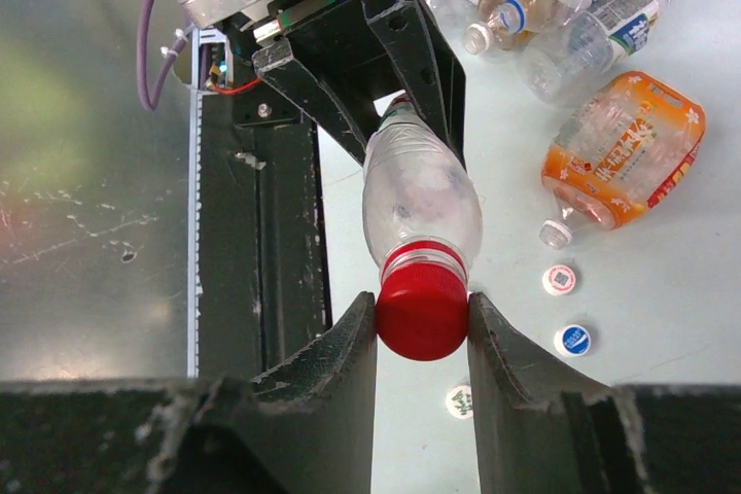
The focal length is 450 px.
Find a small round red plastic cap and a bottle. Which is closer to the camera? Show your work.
Small round red plastic cap: pixel (421, 309), depth ≈ 13.2 cm
Bottle: pixel (421, 206), depth ≈ 17.9 cm
Compare the depths: 13.2 < 17.9
Closer: small round red plastic cap
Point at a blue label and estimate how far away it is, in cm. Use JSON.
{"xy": [630, 36], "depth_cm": 45.5}
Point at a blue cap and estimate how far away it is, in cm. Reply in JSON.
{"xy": [572, 342], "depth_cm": 40.5}
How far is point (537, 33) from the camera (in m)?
0.451
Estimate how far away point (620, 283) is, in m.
0.437
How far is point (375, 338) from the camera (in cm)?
13.4
